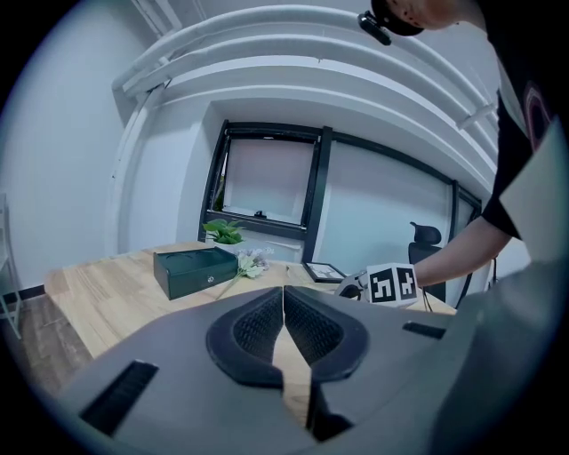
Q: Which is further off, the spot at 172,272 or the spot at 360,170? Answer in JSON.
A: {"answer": "spot at 360,170"}
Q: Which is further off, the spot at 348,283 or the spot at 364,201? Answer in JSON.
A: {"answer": "spot at 364,201"}
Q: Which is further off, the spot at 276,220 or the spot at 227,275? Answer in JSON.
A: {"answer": "spot at 276,220"}
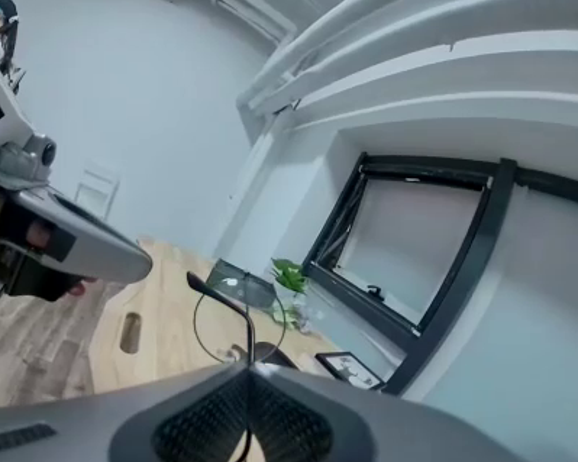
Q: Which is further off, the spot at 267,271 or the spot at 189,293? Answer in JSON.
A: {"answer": "spot at 267,271"}
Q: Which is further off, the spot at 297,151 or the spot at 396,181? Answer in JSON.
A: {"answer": "spot at 297,151"}
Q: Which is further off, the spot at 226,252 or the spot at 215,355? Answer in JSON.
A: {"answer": "spot at 226,252"}
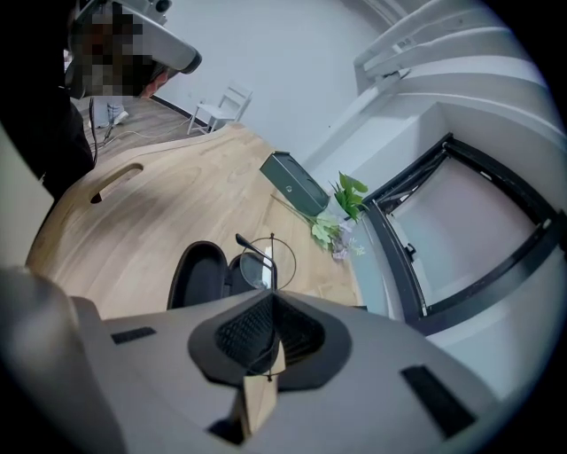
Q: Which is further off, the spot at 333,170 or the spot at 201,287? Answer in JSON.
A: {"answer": "spot at 333,170"}
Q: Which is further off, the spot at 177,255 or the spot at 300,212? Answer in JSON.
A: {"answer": "spot at 300,212"}
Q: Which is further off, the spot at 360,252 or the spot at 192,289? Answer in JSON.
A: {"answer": "spot at 360,252"}
